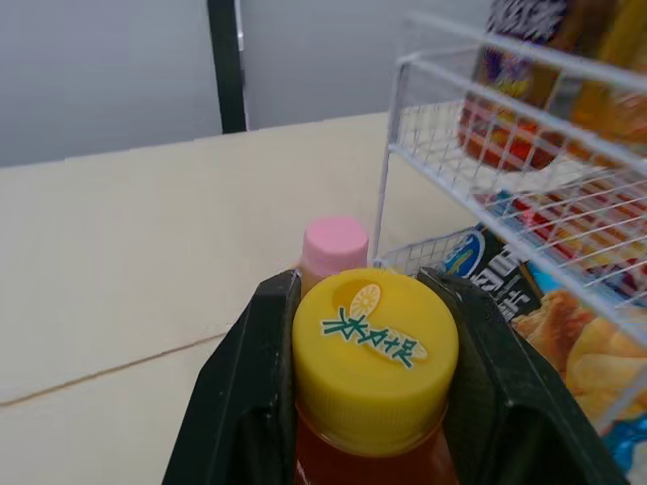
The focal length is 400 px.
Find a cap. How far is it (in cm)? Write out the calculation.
Position in the image: (376, 335)
Edges: (375, 269), (375, 455)
Apparent size = 455 - 269 = 186 px
Actual size ≈ 3.6 cm
Depth = focal length * actual size / apparent size = 400 * 3.6 / 186 = 7.7 cm
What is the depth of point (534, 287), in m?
0.233
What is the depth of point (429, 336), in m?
0.072
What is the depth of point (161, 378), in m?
0.289
